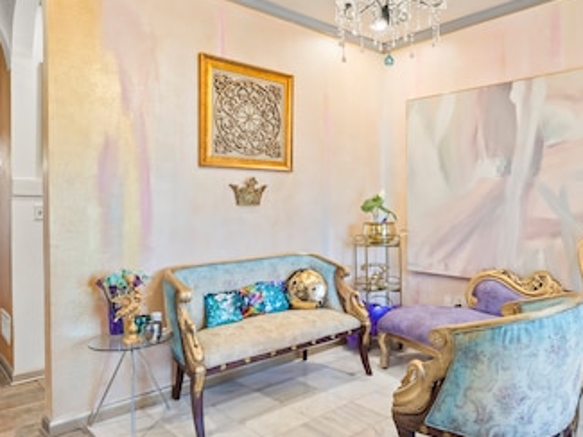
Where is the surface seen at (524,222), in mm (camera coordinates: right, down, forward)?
(1878, 35, 3496)

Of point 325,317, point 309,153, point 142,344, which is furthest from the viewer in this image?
point 309,153

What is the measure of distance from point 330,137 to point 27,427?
2981 millimetres

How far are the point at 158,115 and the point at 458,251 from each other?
264 cm

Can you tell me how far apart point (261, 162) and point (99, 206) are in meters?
1.21

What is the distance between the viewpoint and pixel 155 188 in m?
3.39

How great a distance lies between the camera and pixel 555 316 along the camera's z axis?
5.46 feet

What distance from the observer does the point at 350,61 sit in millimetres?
4430

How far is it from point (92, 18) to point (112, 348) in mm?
1976

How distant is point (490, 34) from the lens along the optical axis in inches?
146

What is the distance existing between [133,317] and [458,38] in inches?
133

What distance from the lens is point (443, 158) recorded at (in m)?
4.12

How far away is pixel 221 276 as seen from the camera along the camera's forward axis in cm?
354

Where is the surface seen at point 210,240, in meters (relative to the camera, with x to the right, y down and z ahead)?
(-0.55, 0.16, 3.65)

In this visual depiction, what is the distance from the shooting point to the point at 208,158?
11.8ft

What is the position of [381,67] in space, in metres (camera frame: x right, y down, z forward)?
(0.94, -1.53, 4.66)

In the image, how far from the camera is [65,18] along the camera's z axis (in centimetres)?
303

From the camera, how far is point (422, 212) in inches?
170

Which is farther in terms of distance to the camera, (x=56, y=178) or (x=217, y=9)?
(x=217, y=9)

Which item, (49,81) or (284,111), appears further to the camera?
(284,111)

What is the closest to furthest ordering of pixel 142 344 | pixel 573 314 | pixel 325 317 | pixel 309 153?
pixel 573 314 → pixel 142 344 → pixel 325 317 → pixel 309 153

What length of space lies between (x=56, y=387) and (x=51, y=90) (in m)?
1.73
